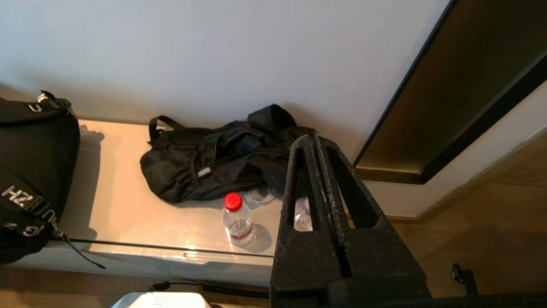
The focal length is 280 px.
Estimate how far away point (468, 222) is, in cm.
183.0
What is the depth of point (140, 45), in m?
0.632
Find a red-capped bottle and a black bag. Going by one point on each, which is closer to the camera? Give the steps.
Red-capped bottle: at (236, 211), depth: about 52.1 cm
Black bag: at (39, 124), depth: about 65.1 cm
Comparison: 52.1 < 65.1
Closer: red-capped bottle
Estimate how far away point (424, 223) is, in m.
1.812
